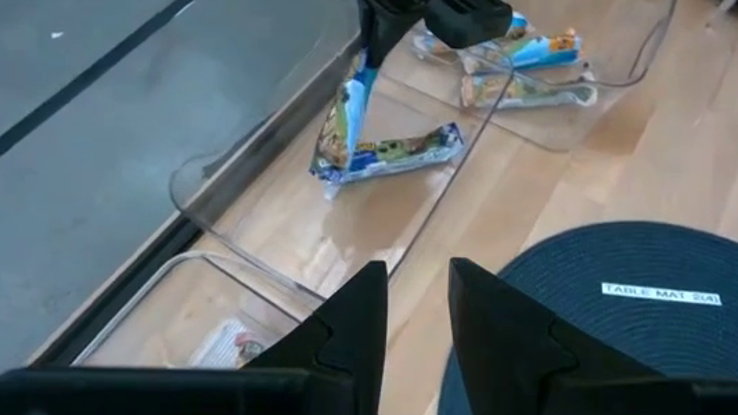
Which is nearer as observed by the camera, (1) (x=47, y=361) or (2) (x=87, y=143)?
(1) (x=47, y=361)

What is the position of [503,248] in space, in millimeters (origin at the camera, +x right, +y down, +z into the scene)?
(120, 36, 403)

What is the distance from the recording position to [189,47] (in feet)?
5.712

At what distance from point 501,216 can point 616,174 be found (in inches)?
5.05

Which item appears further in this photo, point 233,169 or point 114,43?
point 114,43

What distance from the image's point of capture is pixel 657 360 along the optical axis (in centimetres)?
35.8

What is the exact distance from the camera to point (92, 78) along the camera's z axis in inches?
65.85

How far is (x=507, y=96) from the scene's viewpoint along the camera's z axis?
462mm

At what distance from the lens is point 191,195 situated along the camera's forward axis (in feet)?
1.314

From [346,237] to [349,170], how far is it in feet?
0.201

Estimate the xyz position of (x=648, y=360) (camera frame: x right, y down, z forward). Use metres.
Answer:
(0.222, 0.122, 0.358)

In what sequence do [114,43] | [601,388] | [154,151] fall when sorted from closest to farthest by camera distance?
[601,388] → [154,151] → [114,43]

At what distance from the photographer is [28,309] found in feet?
4.120

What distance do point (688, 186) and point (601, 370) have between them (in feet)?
1.546

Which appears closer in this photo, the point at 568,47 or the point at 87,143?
the point at 568,47

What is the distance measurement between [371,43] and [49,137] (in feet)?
5.348

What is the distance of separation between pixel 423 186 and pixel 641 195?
0.209 m

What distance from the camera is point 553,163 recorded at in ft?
1.464

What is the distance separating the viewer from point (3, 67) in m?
1.693

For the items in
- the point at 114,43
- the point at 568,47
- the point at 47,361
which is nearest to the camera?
the point at 47,361

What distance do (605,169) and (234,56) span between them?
62.25 inches

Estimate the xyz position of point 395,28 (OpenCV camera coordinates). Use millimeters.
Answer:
(20, -137, 341)

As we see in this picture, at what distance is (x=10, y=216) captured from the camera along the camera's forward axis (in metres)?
1.392
